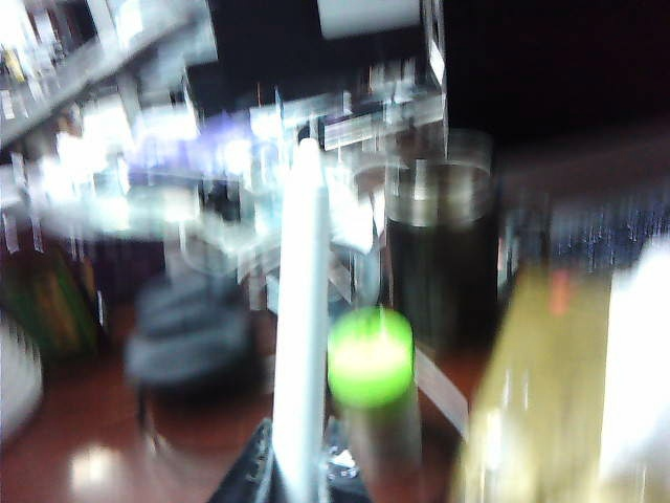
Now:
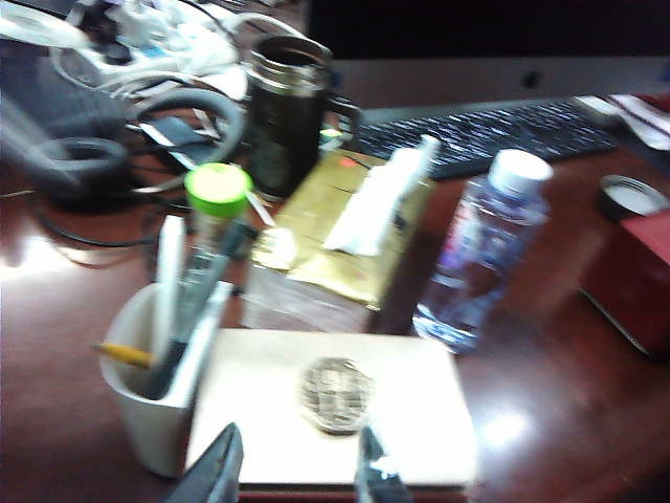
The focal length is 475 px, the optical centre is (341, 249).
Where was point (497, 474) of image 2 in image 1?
out of view
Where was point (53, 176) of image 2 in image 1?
[160, 385]
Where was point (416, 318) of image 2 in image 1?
out of view
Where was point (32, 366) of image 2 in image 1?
out of view
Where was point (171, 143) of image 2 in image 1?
hidden
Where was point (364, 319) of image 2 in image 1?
out of view
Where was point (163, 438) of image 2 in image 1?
out of view
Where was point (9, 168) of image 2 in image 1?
[123, 375]
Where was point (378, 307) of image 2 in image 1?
out of view
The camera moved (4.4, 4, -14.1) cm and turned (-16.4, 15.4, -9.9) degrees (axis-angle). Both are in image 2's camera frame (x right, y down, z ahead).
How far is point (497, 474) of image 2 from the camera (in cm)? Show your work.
In image 1: out of view, so can't triangulate
Depth ≈ 34.9 cm
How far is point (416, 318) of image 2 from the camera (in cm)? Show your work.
In image 1: out of view, so can't triangulate
Depth ≈ 44.1 cm
